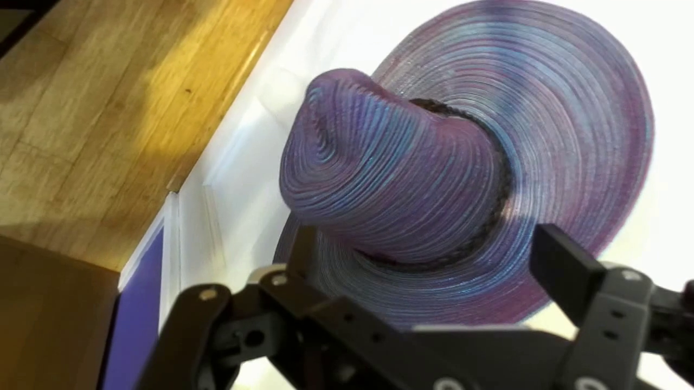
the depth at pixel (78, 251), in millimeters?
The camera is 1369mm from pixel (78, 251).
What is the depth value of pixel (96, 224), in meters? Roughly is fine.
Close to 1.36m.
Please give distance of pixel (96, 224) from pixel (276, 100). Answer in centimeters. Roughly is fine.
Approximately 83cm.
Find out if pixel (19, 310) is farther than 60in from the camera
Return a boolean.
False
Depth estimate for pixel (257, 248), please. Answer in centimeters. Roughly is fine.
I'd estimate 69cm.
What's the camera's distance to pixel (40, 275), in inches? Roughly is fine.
Looks like 47in.
